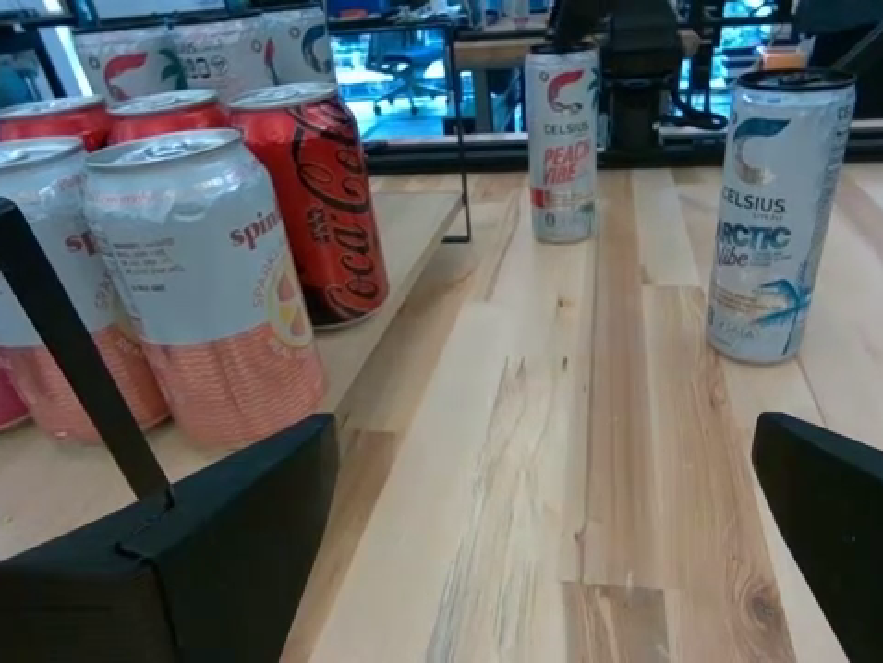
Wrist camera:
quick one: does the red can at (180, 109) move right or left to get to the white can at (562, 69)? right
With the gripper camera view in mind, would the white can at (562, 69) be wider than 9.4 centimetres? no
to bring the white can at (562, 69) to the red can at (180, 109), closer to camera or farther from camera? closer
